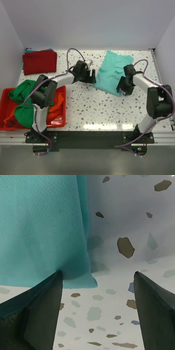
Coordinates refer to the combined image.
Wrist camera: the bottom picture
**Relative to the TCP, is the cloth at (5,205) off to the right?
[A] Yes
[B] No**
B

**Given the gripper's current pointing direction, how far ahead of the fingertips is the cloth at (5,205)?**
2.6 centimetres

